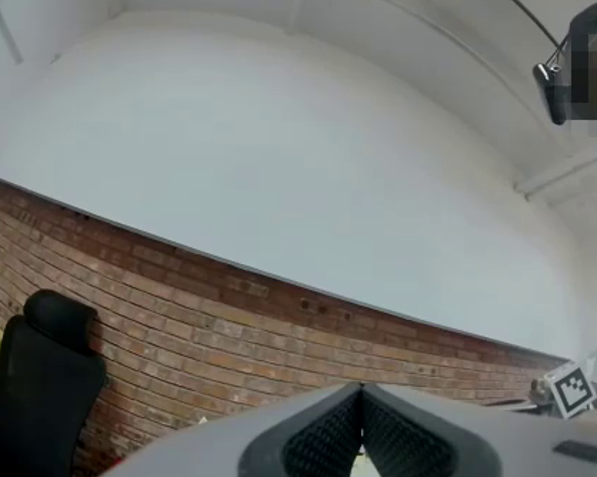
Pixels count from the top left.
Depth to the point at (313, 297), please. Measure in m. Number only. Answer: 0.880
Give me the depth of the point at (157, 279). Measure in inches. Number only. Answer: 32.5
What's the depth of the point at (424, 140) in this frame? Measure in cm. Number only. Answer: 116.9
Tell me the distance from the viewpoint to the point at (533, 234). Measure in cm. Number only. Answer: 114.6
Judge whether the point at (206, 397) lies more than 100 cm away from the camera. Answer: nope
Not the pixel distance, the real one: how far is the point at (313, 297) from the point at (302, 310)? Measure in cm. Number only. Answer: 7.3
